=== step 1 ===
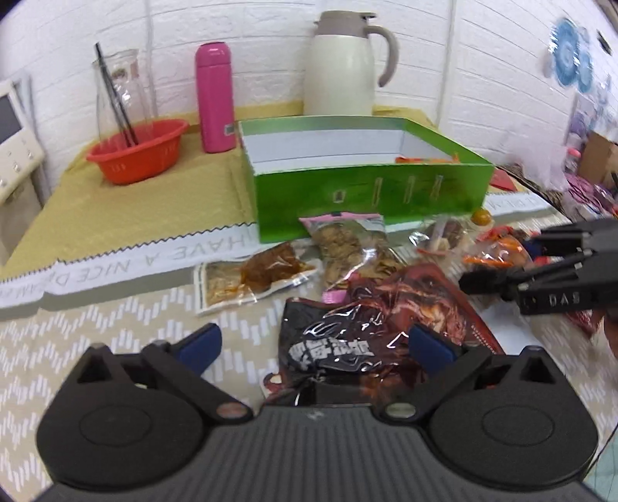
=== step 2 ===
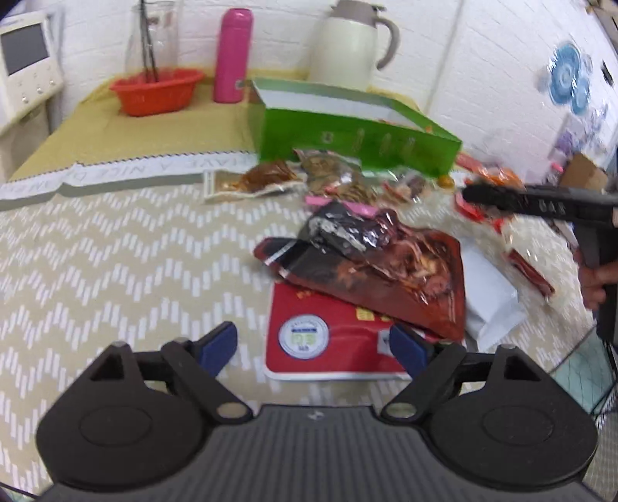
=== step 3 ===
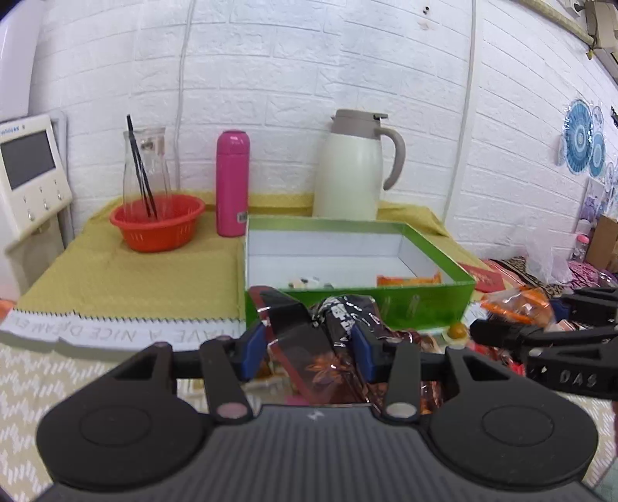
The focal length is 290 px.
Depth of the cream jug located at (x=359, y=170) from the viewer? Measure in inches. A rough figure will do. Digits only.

20

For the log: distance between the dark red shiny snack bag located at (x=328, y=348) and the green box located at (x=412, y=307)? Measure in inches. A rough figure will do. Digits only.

8

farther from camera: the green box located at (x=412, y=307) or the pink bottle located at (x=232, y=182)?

pink bottle

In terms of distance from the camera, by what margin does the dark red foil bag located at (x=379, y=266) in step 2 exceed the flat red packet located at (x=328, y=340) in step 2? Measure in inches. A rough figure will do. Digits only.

1

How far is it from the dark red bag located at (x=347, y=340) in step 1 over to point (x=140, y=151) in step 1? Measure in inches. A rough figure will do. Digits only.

15

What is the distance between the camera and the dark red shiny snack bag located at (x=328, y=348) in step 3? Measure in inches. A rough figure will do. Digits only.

6

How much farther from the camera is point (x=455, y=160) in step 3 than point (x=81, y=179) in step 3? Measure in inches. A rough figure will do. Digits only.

8

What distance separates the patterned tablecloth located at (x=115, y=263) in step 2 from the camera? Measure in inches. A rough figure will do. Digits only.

7

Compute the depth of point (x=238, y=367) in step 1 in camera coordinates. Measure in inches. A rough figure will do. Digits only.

7

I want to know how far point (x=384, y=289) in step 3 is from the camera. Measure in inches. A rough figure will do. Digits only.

12

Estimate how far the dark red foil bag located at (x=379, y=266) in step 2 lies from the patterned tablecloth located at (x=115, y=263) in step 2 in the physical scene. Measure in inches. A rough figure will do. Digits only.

7

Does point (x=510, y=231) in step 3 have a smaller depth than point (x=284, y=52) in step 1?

no

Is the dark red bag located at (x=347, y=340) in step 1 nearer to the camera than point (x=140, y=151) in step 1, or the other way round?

dark red bag located at (x=347, y=340) in step 1

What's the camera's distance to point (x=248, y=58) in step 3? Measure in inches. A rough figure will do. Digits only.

18

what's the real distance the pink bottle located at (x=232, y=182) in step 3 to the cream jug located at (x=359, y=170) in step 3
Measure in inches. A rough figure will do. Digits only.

9

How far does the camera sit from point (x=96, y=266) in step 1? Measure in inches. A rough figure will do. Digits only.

9

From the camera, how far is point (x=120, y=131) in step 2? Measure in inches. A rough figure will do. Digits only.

13

